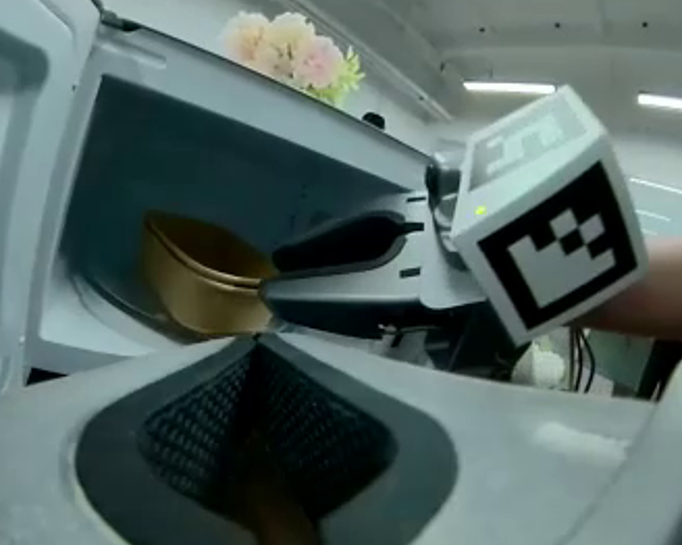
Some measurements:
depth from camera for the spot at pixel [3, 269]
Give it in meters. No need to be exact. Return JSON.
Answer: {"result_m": 0.09}
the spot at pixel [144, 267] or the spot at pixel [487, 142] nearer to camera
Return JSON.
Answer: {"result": "spot at pixel [487, 142]"}
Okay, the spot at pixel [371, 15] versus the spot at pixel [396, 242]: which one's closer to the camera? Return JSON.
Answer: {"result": "spot at pixel [396, 242]"}
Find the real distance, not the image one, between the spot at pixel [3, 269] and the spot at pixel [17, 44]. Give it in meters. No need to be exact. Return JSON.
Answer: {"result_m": 0.10}
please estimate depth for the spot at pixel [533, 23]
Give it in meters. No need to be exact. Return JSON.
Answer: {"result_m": 2.90}
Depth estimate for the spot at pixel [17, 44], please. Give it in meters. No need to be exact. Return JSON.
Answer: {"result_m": 0.05}
